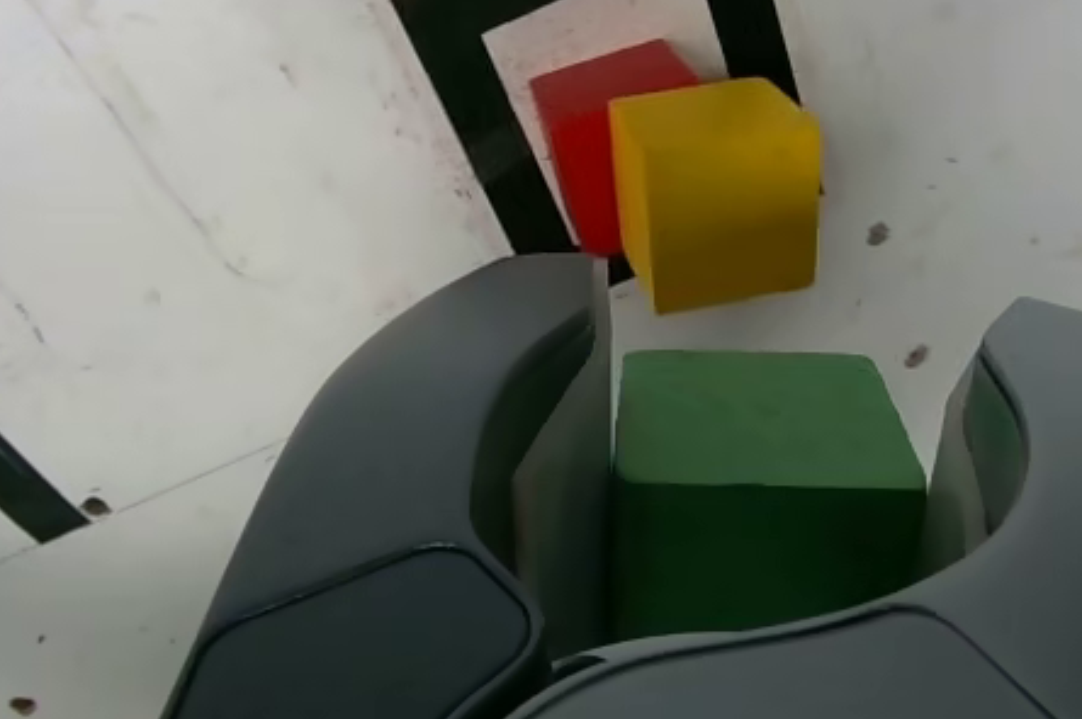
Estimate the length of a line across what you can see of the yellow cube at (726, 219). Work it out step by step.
True size: about 5.3 cm
Edges: (705, 87), (739, 298)
Size in pixels = sqrt((739 - 705)^2 + (298 - 87)^2) = 214 px
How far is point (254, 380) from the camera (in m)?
0.30
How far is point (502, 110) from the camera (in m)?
0.27
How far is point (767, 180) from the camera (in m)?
0.21
